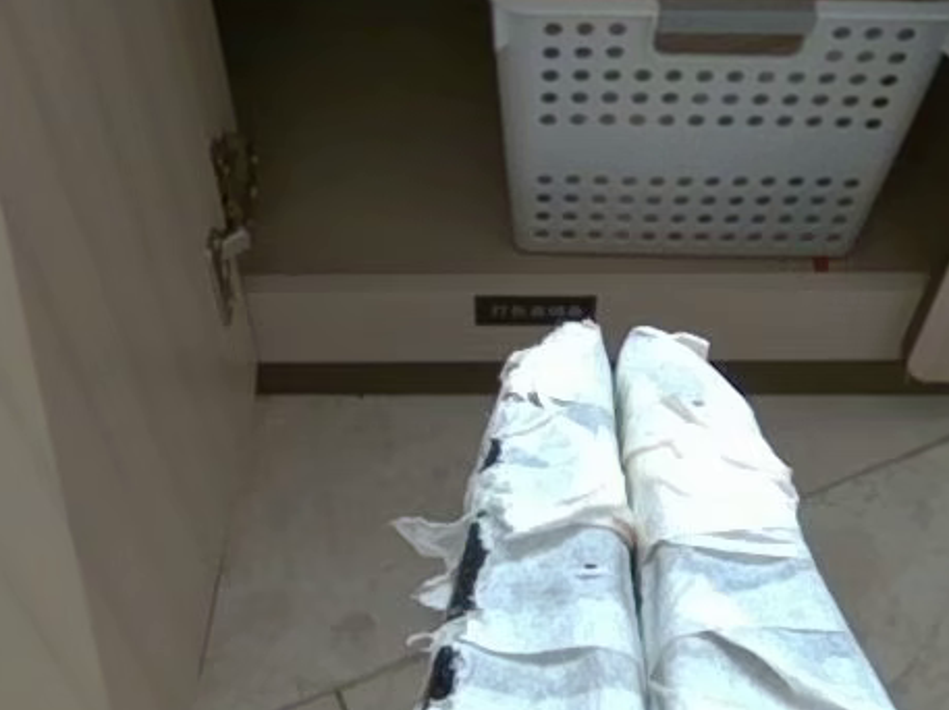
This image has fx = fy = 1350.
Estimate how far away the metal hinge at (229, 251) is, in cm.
76.0
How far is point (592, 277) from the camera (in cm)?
79.2
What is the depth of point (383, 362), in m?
0.871
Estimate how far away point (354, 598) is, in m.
0.811
